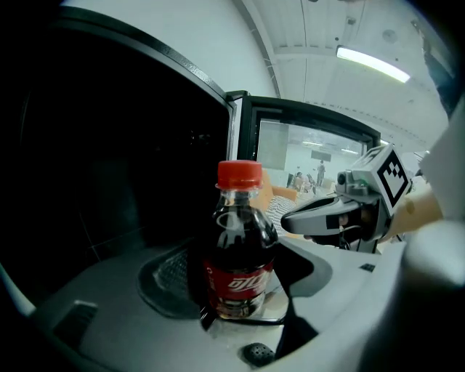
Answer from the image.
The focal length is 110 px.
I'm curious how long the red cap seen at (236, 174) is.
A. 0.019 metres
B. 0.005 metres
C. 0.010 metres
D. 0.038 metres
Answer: D
